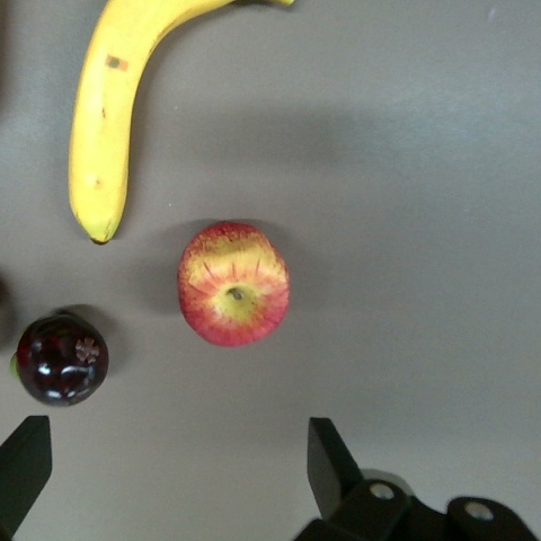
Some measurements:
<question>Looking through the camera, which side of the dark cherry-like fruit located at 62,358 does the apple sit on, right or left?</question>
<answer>right</answer>
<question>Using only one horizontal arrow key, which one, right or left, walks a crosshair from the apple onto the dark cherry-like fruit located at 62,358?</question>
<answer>left</answer>
